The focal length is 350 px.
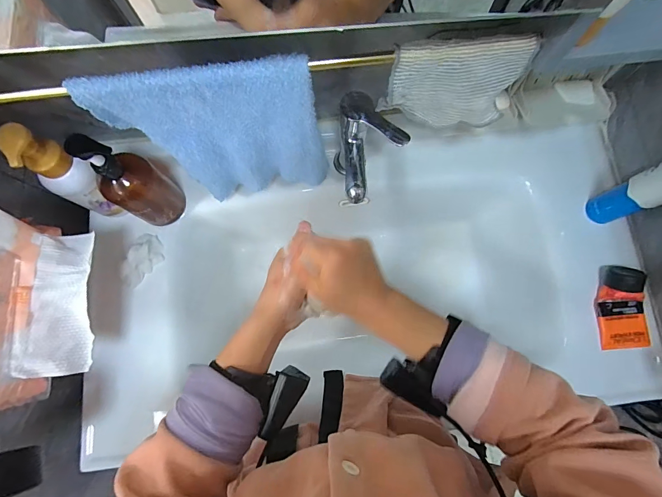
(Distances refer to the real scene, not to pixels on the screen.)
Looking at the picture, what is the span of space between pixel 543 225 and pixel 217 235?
0.582 m

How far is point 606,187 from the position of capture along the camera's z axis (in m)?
0.603

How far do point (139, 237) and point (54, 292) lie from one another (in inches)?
7.70

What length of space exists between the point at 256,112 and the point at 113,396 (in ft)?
1.576

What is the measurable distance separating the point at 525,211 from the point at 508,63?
365mm

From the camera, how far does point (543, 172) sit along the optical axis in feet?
1.983

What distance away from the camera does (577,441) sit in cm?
26.4

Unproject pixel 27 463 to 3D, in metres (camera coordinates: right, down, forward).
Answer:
(-0.302, 0.214, 0.348)

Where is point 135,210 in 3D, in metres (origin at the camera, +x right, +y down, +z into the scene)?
(-0.282, -0.054, 0.504)

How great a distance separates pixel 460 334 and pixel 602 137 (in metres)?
0.543

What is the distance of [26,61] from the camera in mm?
409

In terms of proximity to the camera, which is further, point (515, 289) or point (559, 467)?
point (515, 289)

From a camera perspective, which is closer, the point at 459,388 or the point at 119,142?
the point at 459,388

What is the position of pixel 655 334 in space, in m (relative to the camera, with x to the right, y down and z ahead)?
(0.514, 0.136, 0.546)

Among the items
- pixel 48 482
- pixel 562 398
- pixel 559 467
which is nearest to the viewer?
pixel 559 467

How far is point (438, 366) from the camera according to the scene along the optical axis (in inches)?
12.68

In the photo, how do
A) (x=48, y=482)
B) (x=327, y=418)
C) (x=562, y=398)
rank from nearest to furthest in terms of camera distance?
(x=562, y=398), (x=327, y=418), (x=48, y=482)

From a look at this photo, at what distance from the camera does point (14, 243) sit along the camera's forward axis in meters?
0.395

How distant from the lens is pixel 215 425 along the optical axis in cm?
30.7

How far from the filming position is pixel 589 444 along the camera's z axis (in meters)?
0.260

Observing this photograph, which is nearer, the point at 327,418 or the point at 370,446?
the point at 370,446

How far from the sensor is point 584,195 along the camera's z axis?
0.596 metres

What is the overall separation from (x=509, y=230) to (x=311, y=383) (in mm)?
481
